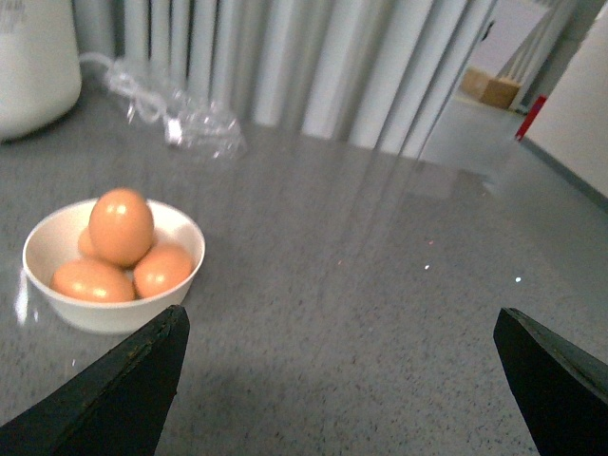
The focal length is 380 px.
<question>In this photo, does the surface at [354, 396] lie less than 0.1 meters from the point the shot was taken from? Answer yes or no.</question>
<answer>No.</answer>
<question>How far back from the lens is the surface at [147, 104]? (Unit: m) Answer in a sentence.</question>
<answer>The distance between the lens and the surface at [147, 104] is 0.554 meters.</answer>
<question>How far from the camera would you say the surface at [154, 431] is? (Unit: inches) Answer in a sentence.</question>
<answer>Relative to the camera, the surface at [154, 431] sits at a depth of 3.3 inches.</answer>
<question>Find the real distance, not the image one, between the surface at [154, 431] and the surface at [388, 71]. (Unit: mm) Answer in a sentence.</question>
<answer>The Euclidean distance from the surface at [154, 431] to the surface at [388, 71] measures 647 millimeters.</answer>
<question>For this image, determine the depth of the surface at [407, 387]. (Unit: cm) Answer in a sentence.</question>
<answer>From where the picture was taken, the surface at [407, 387] is about 29.1 centimeters away.</answer>
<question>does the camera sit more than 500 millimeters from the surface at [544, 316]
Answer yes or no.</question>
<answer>No.</answer>
